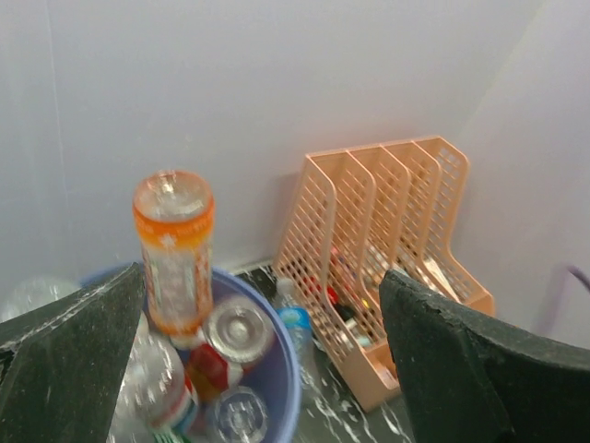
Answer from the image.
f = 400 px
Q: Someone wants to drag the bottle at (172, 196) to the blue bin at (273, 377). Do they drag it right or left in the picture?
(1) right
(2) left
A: 1
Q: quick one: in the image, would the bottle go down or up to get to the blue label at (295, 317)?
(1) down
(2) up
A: 1
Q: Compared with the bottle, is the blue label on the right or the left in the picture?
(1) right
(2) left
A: 1
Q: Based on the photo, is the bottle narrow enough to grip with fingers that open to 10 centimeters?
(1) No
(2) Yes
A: 2
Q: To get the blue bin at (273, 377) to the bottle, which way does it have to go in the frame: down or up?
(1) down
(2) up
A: 2
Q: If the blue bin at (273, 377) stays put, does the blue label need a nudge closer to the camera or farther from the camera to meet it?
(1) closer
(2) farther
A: 1
